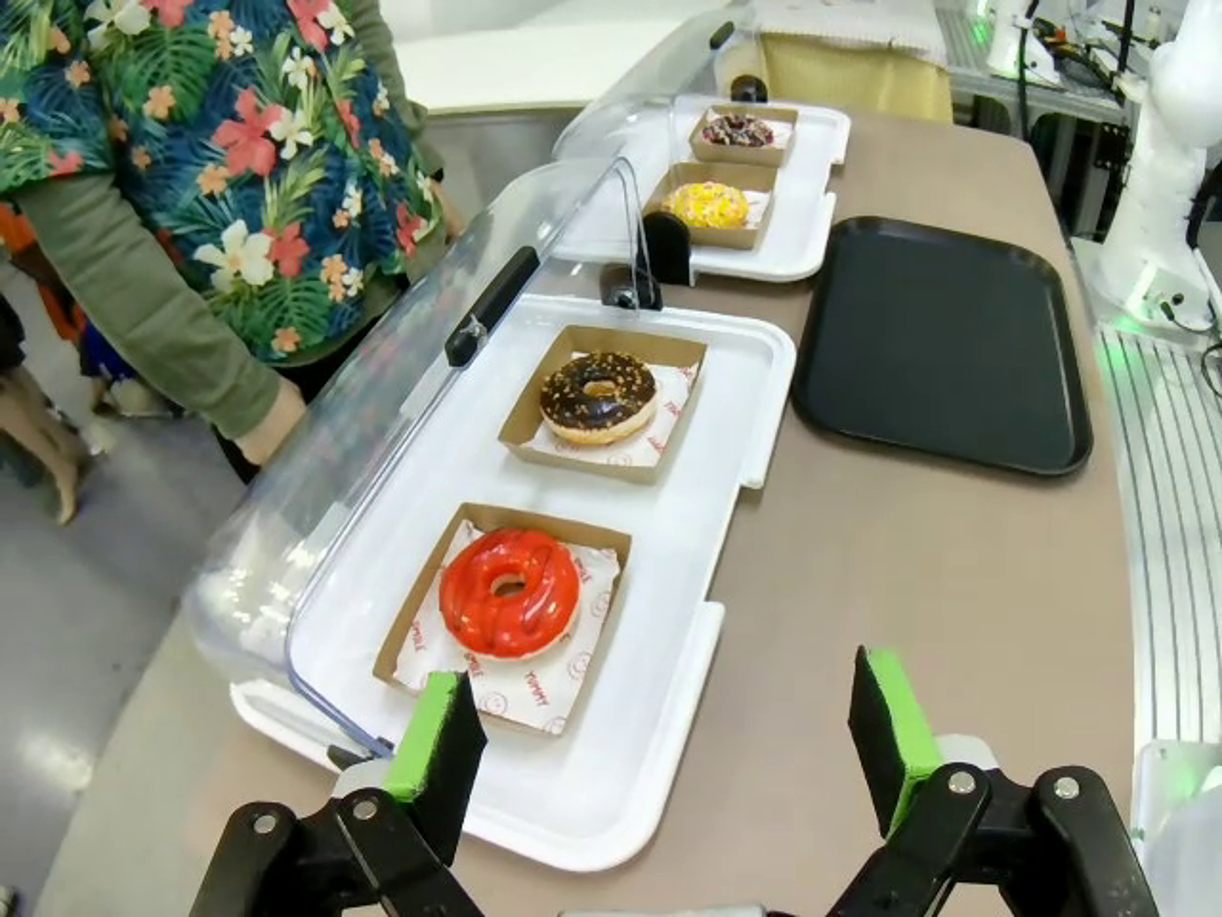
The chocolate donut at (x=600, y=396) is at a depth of 21.5 inches.
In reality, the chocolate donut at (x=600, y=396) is 3.6 inches wide.
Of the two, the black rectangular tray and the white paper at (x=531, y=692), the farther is the black rectangular tray.
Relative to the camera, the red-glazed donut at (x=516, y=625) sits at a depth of 16.3 inches.
